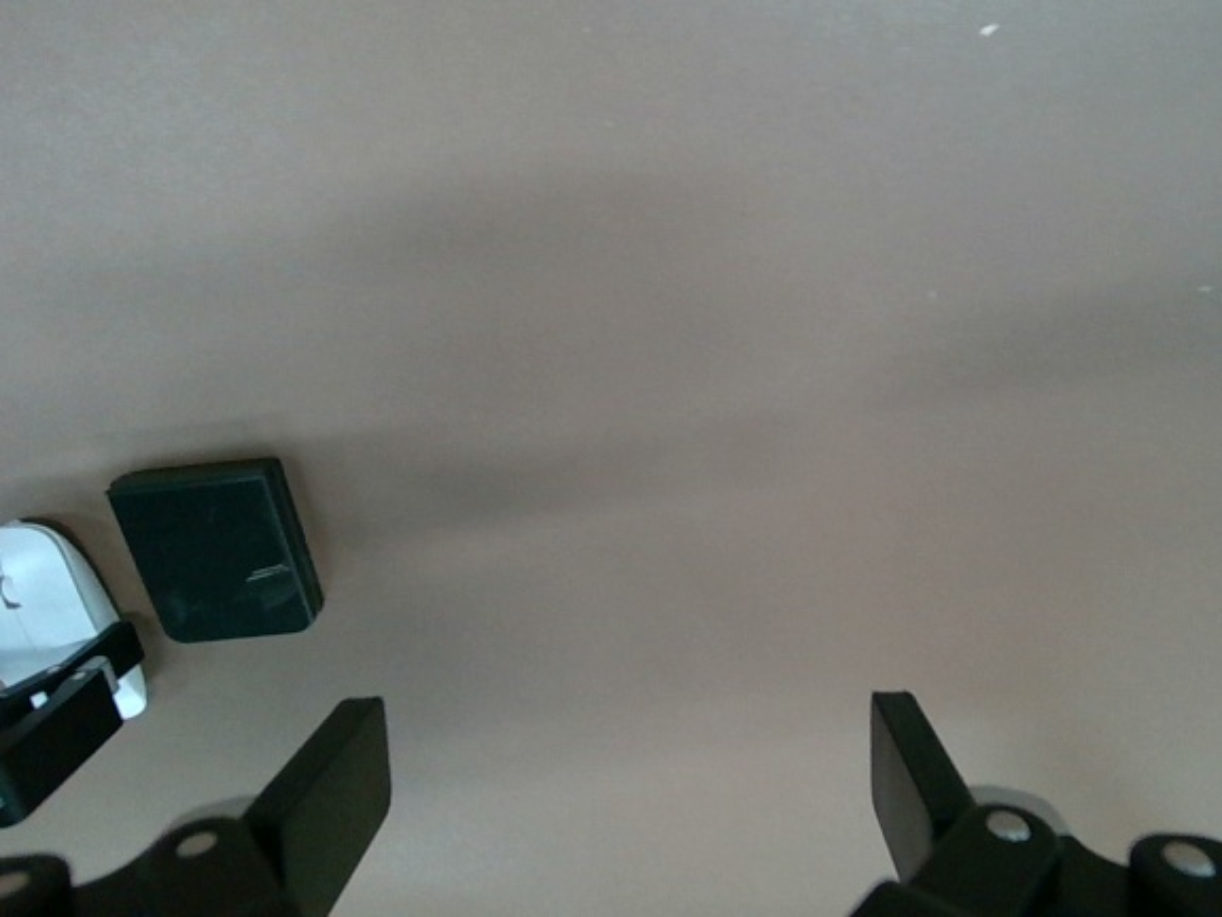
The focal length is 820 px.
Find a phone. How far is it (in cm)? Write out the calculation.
Location: (213, 548)
Endpoints: (141, 575), (301, 525)
Size in pixels = sqrt((301 - 141)^2 + (575 - 525)^2) = 168 px
True size ≈ 7.6 cm
Distance from the camera = focal length * true size / size in pixels = 820 * 7.6 / 168 = 37.1 cm
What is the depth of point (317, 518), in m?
0.373
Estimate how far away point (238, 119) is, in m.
0.309
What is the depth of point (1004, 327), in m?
0.336
